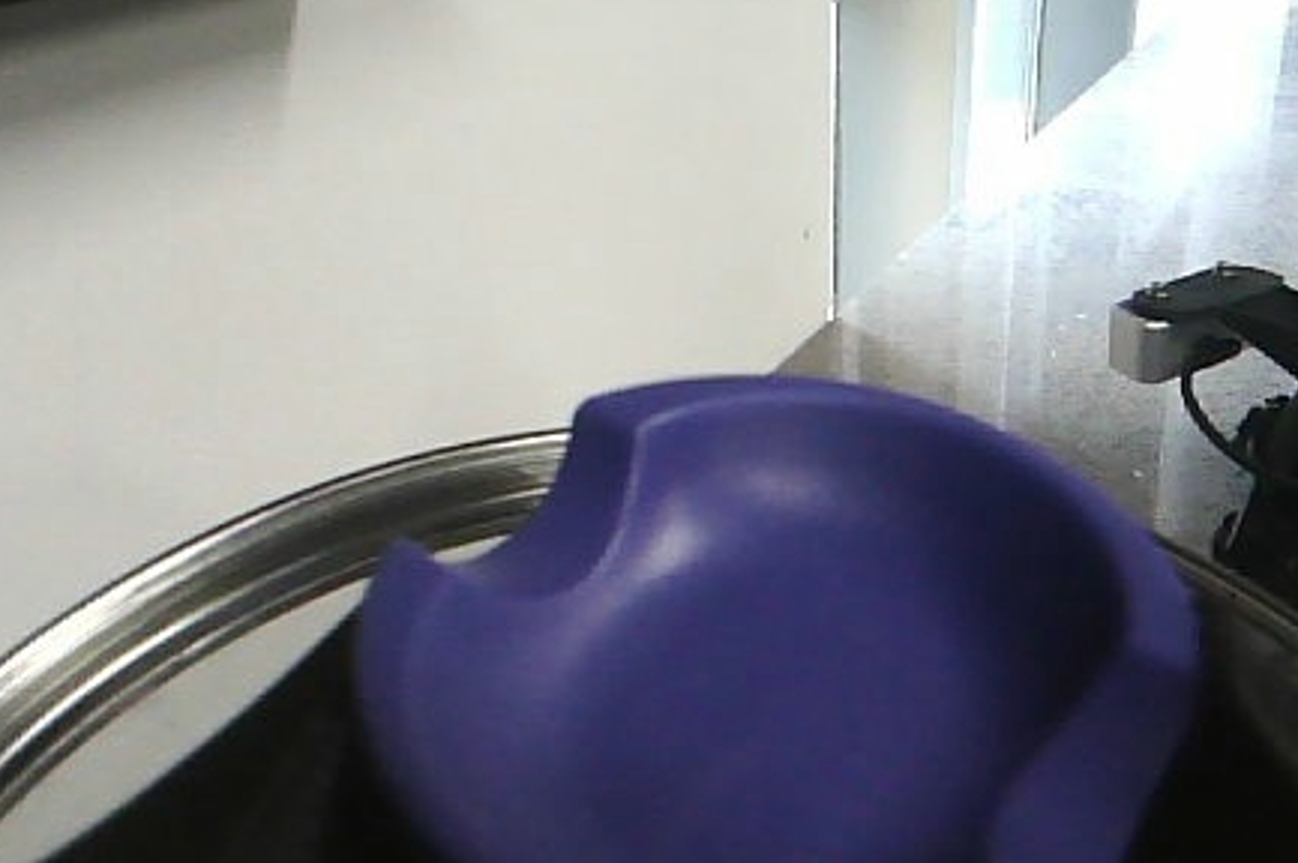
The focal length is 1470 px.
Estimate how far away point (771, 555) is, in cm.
11.4
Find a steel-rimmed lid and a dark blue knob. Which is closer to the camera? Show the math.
Steel-rimmed lid: pixel (118, 636), depth ≈ 16.9 cm
Dark blue knob: pixel (777, 693), depth ≈ 10.5 cm
Comparison: 10.5 < 16.9
Answer: dark blue knob
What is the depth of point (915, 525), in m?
0.116
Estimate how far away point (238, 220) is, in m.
0.447
